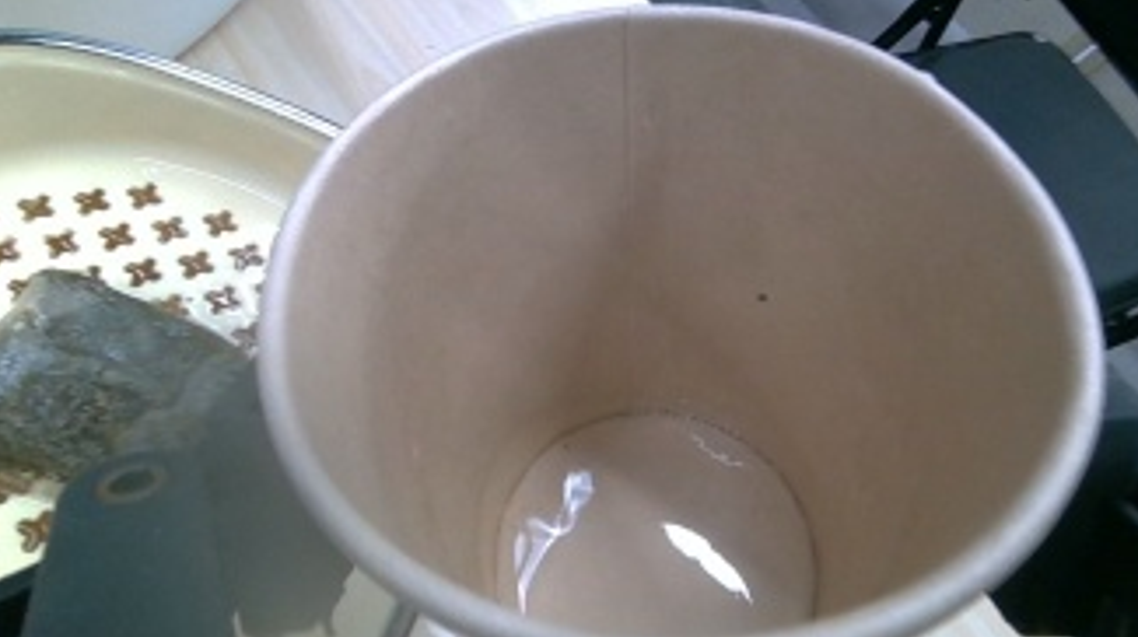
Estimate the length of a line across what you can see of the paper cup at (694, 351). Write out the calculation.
Real size ≈ 7.0 cm
Opposite edges: (260, 351), (1101, 351)
Size in the image = 1101 - 260 = 841 px
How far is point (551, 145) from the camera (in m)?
0.097
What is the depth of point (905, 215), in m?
0.086
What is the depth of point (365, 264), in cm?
8.3
